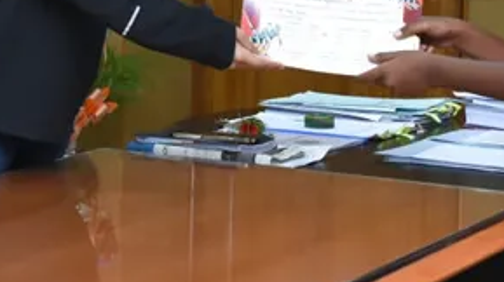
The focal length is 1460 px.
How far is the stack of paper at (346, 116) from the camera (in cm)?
288.7
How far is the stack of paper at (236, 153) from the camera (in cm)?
247.3
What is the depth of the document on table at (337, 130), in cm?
276.7
